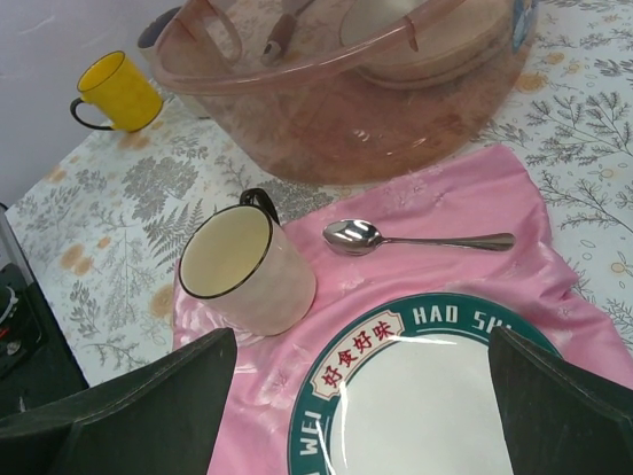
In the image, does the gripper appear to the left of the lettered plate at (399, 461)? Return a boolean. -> True
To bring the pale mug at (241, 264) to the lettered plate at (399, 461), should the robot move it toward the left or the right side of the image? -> right
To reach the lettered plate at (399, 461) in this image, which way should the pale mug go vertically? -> down
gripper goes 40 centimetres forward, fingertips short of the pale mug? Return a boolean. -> False
